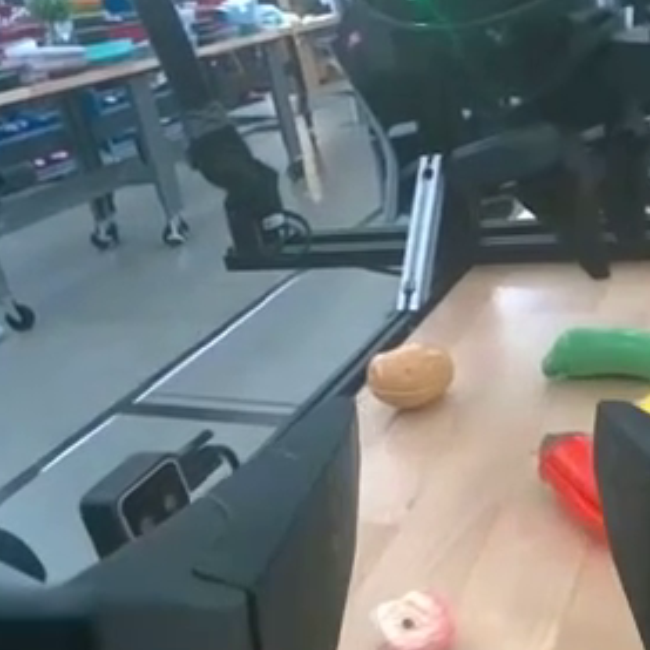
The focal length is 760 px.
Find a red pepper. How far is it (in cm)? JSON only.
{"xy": [569, 475], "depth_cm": 36.8}
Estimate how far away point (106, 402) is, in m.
2.648
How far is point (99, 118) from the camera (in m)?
4.385
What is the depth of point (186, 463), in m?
0.402
